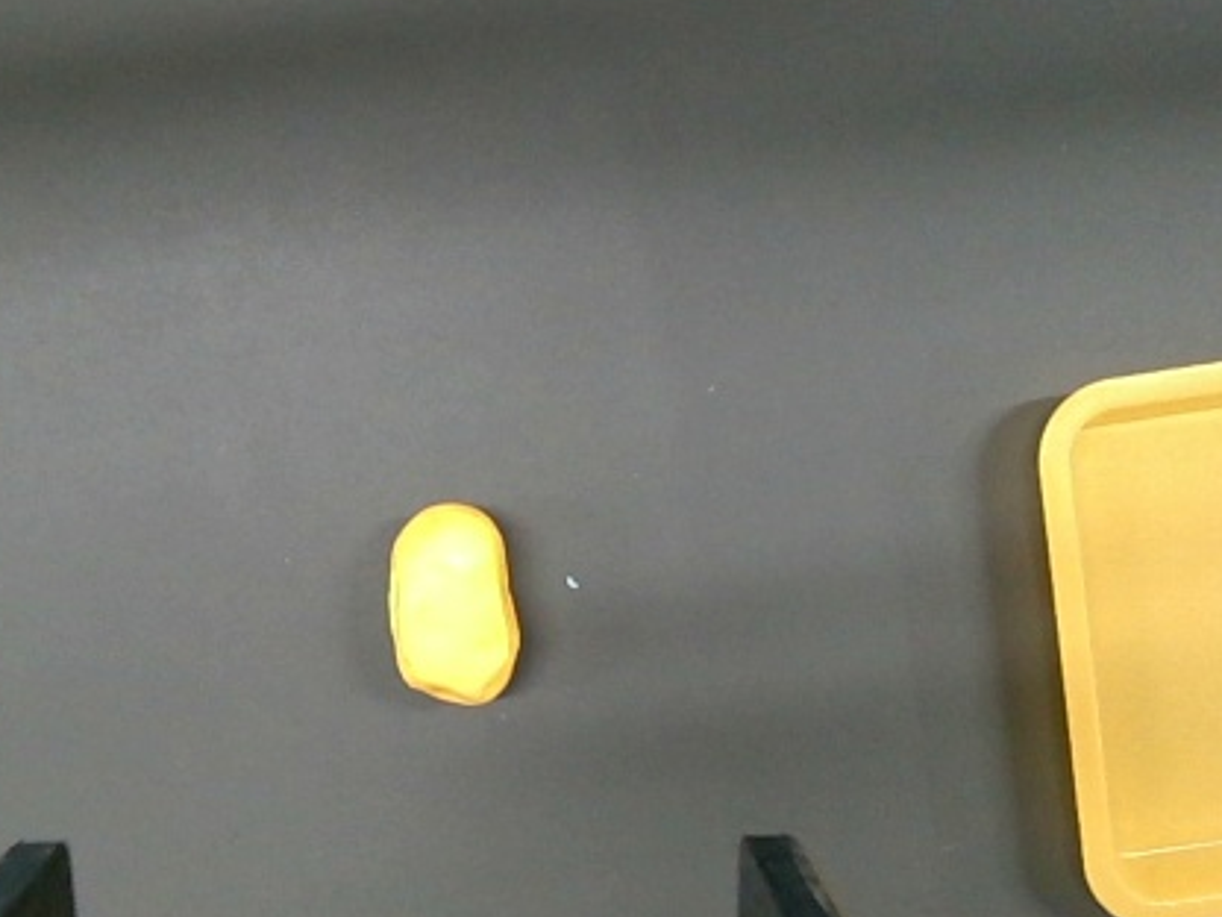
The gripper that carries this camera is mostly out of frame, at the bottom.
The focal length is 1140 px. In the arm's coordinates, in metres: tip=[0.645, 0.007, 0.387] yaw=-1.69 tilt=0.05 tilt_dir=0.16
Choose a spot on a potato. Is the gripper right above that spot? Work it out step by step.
Potato: at (453, 603)
Where the gripper would land: (472, 593)
Error right in the picture ≈ -0.008 m
Error up in the picture ≈ -0.004 m
Picture right, in the arm's axes = (cos(yaw), sin(yaw)) = (cos(-1.69), sin(-1.69)) = (-0.119, -0.993)
Picture up, in the arm's axes = (-sin(yaw), cos(yaw)) = (0.993, -0.119)
Move = error right · picture right + error up · picture up = -0.008 · (-0.119, -0.993) + (-0.004) · (0.993, -0.119) = (-0.003, 0.008) m
New position = tip + move = (0.645, 0.007) + (-0.003, 0.008) = (0.642, 0.015) m
Length of the move = √((-0.003)² + 0.008²) = 0.009 m
Lined up (within 0.02 m)? 0.009 < 0.02, so yes
